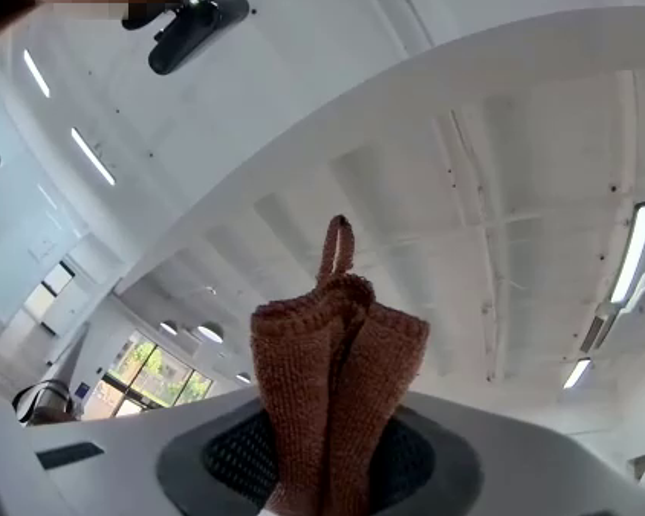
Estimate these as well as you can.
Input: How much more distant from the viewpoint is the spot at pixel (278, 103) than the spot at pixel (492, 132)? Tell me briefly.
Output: 0.73 metres, approximately.
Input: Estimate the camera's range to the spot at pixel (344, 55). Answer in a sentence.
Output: That's 1.81 metres.
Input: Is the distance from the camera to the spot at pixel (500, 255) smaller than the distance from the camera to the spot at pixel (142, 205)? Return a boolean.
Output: True
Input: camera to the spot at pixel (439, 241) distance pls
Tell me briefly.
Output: Looks like 2.70 metres.
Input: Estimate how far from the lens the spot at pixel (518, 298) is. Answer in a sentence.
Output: That's 2.69 metres.
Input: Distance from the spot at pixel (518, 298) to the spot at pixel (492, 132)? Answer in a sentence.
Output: The distance is about 2.36 metres.
